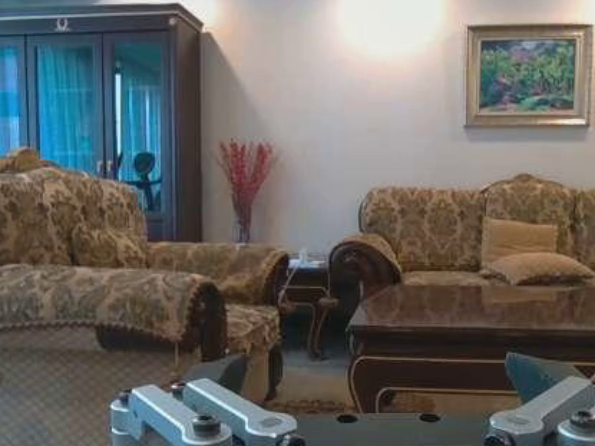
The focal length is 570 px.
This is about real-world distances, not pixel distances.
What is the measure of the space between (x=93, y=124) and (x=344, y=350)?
2.187 metres

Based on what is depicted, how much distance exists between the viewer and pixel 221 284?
2411 mm

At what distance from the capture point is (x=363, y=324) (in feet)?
5.521

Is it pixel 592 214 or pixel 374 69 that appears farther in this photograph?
pixel 374 69

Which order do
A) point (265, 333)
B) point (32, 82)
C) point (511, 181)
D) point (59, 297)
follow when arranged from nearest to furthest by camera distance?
point (59, 297)
point (265, 333)
point (511, 181)
point (32, 82)

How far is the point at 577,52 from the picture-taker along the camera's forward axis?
3553 millimetres

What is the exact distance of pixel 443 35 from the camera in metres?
3.732

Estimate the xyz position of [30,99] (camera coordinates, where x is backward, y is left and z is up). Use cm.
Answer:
(-388.4, 174.1, 80.9)

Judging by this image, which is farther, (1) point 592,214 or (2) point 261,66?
(2) point 261,66

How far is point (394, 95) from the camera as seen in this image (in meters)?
3.803

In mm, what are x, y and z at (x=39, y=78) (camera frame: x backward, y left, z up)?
(-3895, 1690, 953)

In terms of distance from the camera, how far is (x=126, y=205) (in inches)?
99.07

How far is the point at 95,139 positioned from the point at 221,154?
816mm

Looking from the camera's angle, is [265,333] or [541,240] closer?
[265,333]

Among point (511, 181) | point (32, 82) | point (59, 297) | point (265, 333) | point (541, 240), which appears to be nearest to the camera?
point (59, 297)

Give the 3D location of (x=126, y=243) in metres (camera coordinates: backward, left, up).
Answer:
(-2.268, 0.659, -0.079)

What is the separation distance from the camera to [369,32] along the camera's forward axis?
150.70 inches

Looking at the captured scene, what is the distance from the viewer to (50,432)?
5.653ft

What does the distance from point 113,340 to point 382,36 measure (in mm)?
2952

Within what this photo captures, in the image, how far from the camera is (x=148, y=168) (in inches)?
149.02

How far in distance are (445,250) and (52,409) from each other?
7.804 feet

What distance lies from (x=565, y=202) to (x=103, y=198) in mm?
2618

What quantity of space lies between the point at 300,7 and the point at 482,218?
189.0 cm
